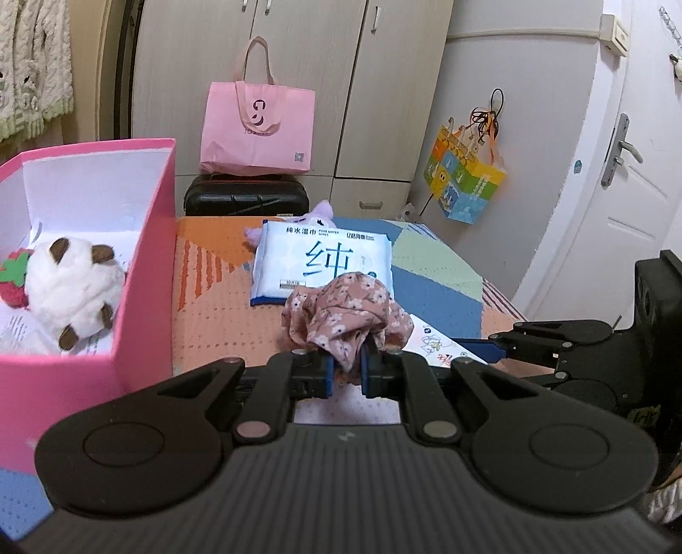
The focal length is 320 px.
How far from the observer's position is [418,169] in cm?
121.0

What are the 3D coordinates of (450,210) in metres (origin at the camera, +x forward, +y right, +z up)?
(0.869, 0.303, 0.151)

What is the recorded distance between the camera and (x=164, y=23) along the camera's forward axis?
604 mm

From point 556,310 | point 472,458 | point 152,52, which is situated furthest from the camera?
point 556,310

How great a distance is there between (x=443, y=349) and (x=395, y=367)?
130 millimetres

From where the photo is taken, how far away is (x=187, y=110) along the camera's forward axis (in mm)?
786

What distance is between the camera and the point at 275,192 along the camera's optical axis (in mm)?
845

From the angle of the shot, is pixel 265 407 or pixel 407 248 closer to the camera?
pixel 265 407

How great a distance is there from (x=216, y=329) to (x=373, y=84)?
1.004 m

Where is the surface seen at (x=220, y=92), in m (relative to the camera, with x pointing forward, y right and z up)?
(0.750, -0.348, 0.477)

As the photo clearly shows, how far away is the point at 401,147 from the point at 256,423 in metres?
1.199

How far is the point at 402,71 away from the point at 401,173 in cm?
40.3

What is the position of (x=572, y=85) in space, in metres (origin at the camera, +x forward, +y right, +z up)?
(0.538, 0.561, 0.439)

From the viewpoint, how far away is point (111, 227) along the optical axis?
0.940 ft

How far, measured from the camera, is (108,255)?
0.178 metres

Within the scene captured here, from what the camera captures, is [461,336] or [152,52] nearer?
[461,336]

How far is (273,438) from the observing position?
0.056m

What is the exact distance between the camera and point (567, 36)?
1.640 ft

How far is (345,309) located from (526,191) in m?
0.803

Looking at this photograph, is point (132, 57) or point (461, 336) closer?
point (461, 336)

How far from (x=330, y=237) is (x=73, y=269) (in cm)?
21.7

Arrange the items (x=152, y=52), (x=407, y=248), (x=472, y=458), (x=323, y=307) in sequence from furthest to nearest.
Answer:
(x=152, y=52) → (x=407, y=248) → (x=323, y=307) → (x=472, y=458)

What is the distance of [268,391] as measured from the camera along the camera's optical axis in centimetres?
7.6
